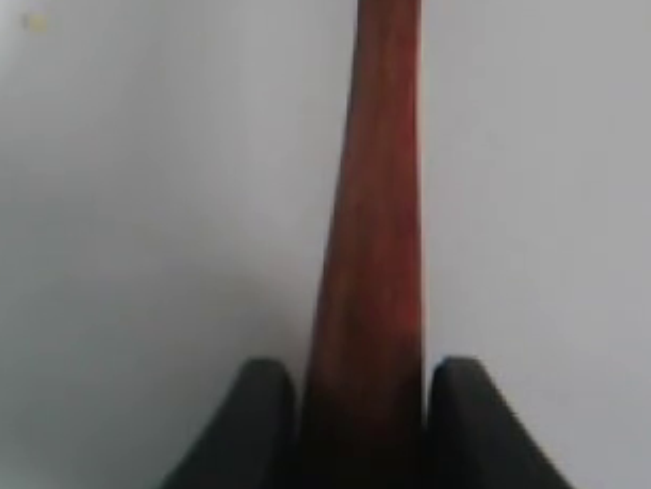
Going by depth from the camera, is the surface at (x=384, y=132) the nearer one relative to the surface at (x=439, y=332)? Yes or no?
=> Yes.
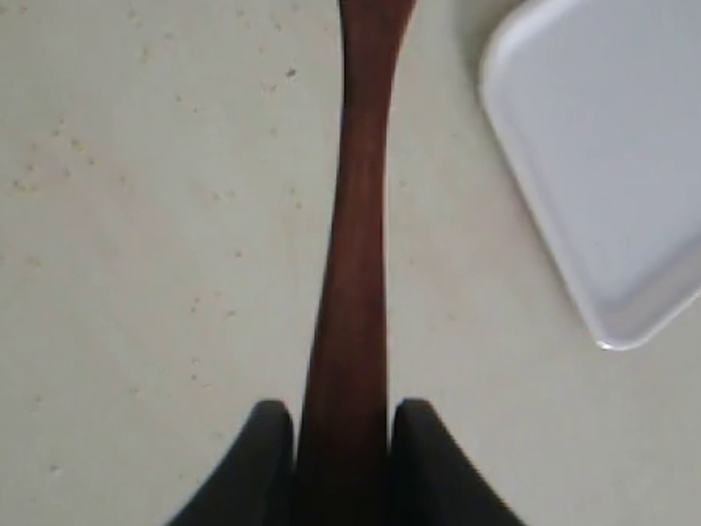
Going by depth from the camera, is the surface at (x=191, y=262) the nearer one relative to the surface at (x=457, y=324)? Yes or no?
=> Yes.
